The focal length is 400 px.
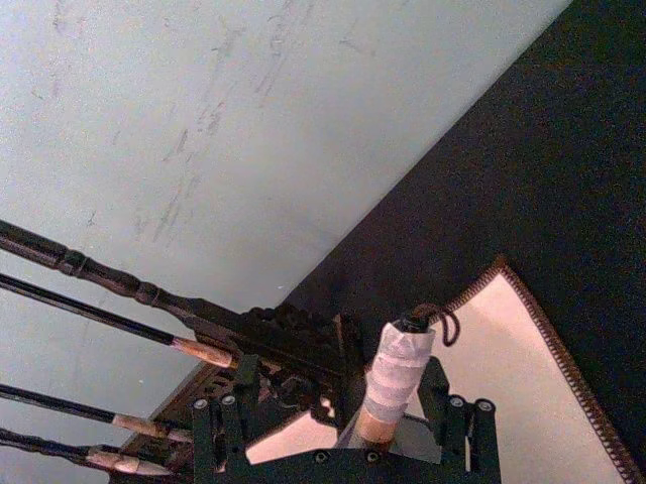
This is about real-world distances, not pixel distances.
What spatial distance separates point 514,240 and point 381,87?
0.163 m

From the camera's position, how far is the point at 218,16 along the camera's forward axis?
0.278 metres

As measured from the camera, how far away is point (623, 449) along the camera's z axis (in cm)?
14.8

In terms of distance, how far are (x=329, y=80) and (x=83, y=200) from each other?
253 millimetres

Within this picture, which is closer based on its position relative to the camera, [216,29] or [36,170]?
[216,29]

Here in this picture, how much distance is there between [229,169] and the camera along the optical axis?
358 millimetres

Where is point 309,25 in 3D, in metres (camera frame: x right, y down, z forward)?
(-0.008, -0.157, 0.285)

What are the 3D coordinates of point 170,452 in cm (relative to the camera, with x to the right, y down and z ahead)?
(-14.0, 19.5, 36.5)

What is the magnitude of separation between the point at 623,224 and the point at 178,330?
0.473 m

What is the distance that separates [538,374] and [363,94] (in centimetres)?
23.6

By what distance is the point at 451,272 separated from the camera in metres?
0.265

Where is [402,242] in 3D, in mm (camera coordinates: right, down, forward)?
(66, 0, 325)

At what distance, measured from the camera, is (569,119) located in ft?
0.777

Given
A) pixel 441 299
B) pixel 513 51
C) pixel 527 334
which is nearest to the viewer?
pixel 527 334

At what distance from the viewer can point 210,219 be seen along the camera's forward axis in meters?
0.394

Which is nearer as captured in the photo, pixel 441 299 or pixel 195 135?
pixel 441 299

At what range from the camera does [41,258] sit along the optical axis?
0.199m

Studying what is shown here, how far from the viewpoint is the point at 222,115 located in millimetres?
325

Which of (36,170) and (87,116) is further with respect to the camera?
(36,170)

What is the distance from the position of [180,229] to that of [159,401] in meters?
0.371

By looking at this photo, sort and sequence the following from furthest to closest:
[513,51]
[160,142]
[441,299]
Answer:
[160,142] > [513,51] > [441,299]

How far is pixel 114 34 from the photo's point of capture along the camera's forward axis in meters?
0.281

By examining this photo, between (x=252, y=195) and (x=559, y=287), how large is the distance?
266mm
